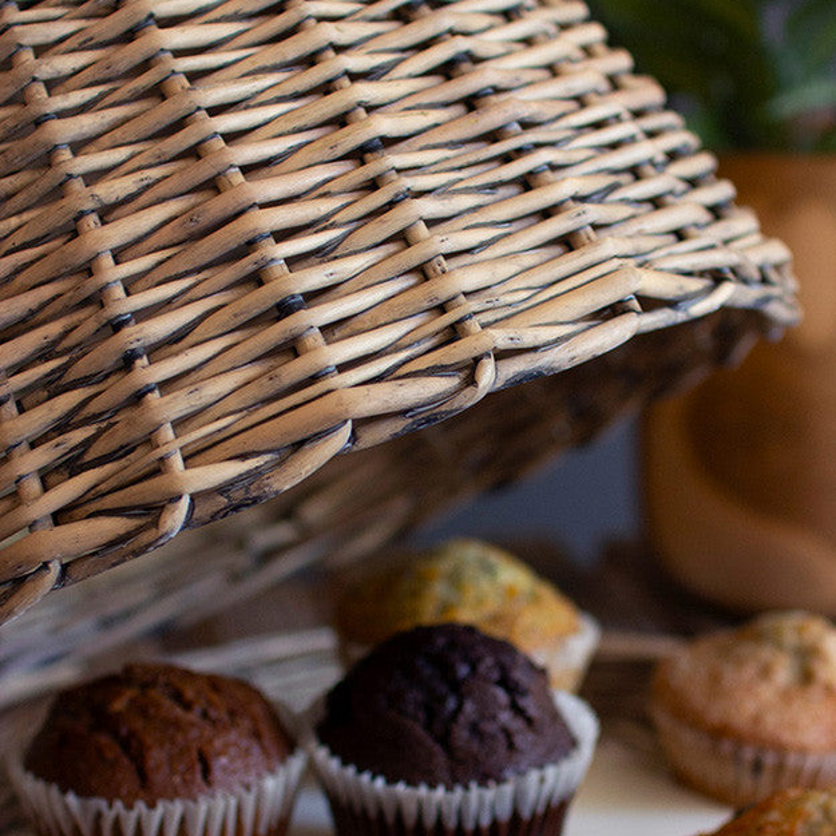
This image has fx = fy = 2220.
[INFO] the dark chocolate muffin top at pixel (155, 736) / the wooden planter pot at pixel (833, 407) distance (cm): 30.1
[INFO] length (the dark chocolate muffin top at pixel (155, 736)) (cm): 6.2
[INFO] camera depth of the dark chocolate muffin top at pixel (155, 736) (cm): 53.7
